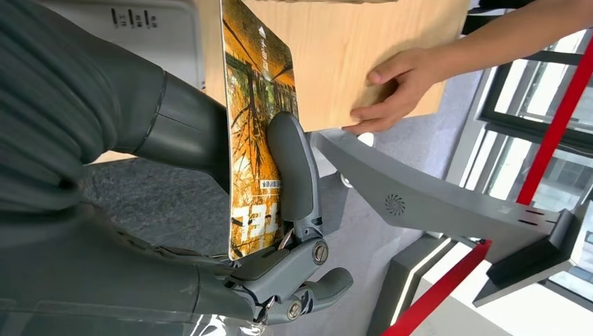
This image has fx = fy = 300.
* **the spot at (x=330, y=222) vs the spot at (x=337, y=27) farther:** The spot at (x=330, y=222)
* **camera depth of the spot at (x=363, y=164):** 1.3 m
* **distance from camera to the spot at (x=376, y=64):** 0.4 m
